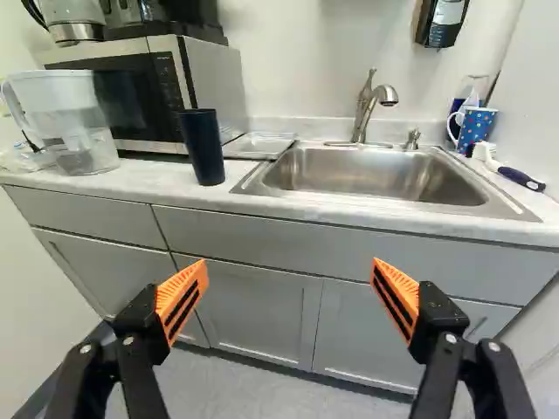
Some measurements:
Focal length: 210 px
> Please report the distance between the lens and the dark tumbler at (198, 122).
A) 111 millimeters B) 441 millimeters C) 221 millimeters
B) 441 millimeters
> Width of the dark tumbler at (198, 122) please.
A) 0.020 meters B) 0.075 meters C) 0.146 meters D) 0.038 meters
B) 0.075 meters
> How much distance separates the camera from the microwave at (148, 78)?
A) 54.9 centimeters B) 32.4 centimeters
A) 54.9 centimeters
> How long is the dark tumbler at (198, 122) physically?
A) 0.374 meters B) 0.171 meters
B) 0.171 meters
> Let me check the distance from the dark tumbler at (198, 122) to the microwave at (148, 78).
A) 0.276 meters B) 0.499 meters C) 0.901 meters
A) 0.276 meters
